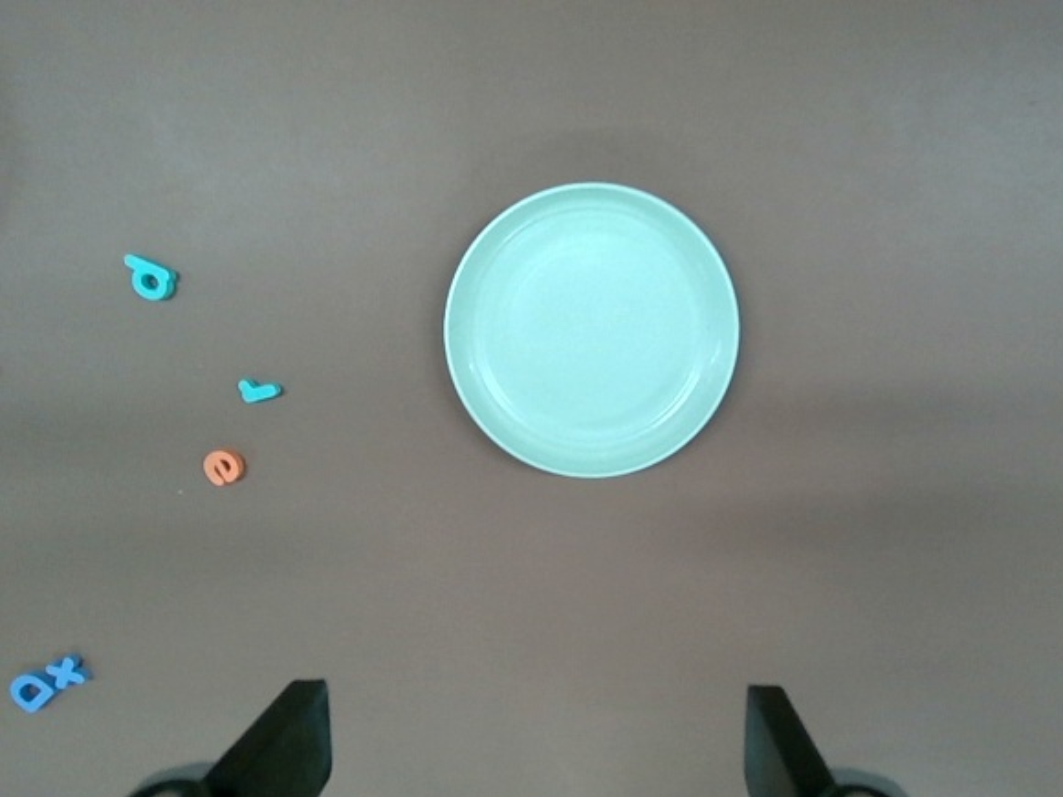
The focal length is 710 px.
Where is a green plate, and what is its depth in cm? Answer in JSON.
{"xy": [591, 330], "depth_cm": 49.8}
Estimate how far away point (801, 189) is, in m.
0.478
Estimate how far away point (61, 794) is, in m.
0.596
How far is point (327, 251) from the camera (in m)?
0.488
